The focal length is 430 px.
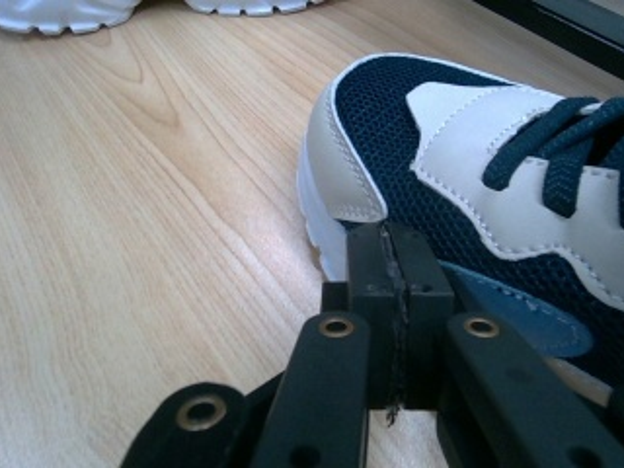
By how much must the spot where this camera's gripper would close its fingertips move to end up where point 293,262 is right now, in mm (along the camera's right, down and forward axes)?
(-24, 3, 36)

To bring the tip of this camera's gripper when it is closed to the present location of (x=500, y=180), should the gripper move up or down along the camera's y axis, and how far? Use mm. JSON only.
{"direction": "up", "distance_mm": 19}

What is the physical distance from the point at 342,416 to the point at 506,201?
6.5 cm

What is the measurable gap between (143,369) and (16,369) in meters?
0.04

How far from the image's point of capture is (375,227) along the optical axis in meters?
0.10

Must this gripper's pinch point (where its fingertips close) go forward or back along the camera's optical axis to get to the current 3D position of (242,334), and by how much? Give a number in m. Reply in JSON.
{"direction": "forward", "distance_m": 0.023}

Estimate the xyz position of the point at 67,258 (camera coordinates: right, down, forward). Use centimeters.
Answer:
(-8.5, 0.8, 15.4)

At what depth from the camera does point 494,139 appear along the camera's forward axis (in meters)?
0.10

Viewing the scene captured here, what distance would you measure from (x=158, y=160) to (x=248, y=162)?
37 mm

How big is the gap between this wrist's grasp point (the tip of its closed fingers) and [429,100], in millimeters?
47

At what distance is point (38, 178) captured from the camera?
0.18 metres

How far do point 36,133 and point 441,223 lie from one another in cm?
18.3

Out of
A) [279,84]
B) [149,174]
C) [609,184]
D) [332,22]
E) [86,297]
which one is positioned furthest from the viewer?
[332,22]

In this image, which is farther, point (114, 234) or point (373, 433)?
point (114, 234)

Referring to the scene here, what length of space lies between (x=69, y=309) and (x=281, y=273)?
69 mm

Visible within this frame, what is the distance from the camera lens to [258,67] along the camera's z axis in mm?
211

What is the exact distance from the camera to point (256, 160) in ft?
0.57

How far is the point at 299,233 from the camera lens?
15.4 cm

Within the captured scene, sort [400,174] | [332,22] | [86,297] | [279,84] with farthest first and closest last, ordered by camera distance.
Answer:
[332,22]
[279,84]
[86,297]
[400,174]

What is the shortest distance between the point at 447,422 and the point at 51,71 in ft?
0.78

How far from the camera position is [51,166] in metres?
0.18

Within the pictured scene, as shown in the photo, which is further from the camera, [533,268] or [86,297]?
[86,297]

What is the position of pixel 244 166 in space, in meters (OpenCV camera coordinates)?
(-0.027, -0.027, 0.174)

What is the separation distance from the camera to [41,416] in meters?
0.12

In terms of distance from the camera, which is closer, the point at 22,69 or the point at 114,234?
the point at 114,234

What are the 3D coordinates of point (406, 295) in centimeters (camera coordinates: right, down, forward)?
(1.7, 1.1, 7.3)

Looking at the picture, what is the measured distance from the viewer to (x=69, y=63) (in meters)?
0.22
